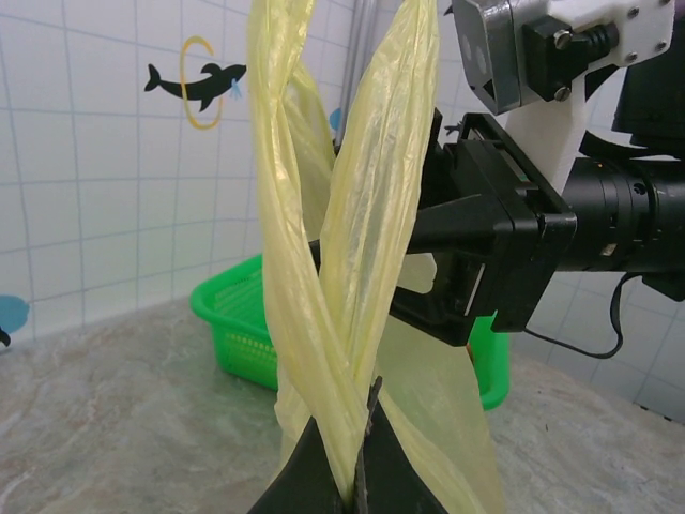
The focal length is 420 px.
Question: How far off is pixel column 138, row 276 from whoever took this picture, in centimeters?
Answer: 64.8 cm.

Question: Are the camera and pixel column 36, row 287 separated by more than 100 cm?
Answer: Nope.

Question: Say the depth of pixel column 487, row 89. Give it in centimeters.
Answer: 15.7 cm.

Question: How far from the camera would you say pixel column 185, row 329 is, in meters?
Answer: 0.602 m.

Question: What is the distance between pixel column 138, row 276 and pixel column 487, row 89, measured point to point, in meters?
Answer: 0.621 m.

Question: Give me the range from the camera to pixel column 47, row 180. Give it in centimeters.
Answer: 51.0 cm.

